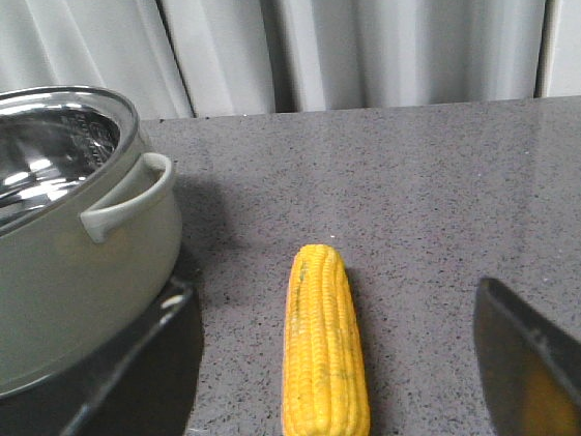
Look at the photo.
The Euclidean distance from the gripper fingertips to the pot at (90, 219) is 24.4 cm.
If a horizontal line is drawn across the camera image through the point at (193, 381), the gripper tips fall above it.
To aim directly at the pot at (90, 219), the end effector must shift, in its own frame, down.
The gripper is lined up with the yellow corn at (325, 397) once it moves 0.4 cm left and 13.5 cm down.
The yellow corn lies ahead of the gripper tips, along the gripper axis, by 11.5 cm.
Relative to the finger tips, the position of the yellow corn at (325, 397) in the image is lower.
